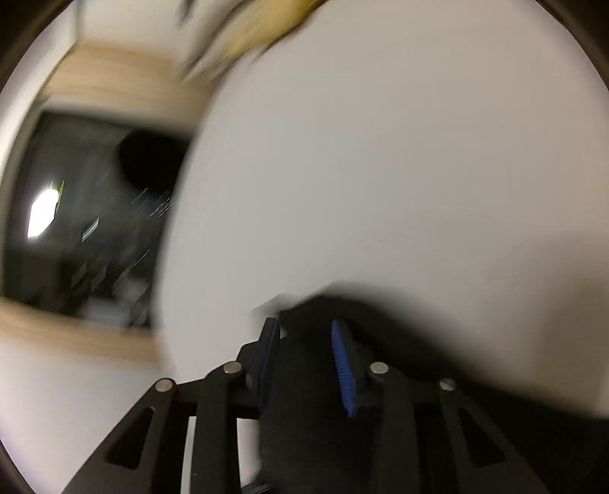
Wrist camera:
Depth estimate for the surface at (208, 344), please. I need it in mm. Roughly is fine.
Roughly 344 mm from the viewpoint.

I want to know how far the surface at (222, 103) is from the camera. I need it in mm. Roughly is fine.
That's 863 mm.

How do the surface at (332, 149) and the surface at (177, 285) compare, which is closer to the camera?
The surface at (332, 149), it seems.

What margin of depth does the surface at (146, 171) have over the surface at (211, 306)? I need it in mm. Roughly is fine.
By about 1096 mm.

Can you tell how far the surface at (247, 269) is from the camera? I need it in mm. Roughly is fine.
About 267 mm from the camera.

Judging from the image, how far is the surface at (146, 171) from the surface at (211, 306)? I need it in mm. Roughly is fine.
My estimate is 1753 mm.

